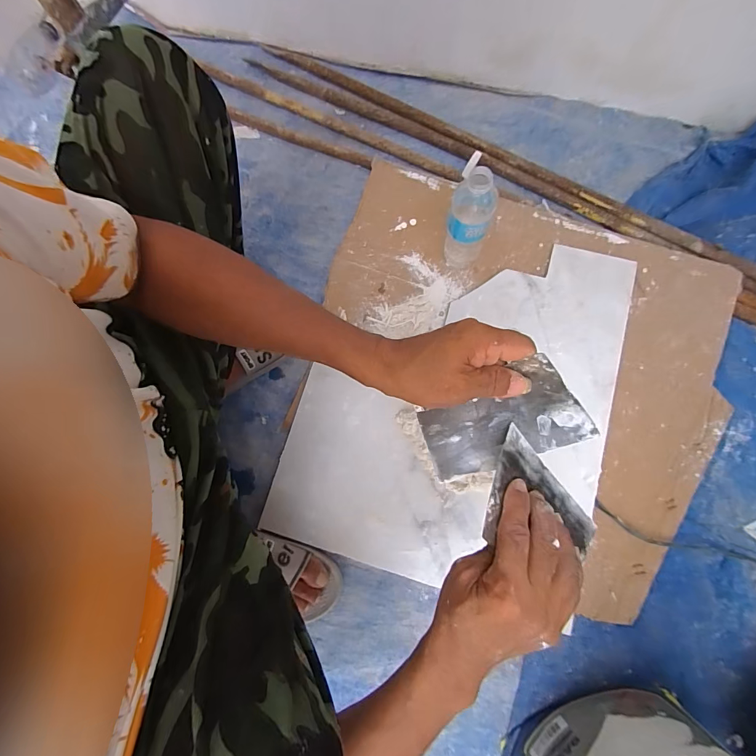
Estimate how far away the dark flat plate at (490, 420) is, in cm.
33.0
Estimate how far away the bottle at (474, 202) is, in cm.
57.8
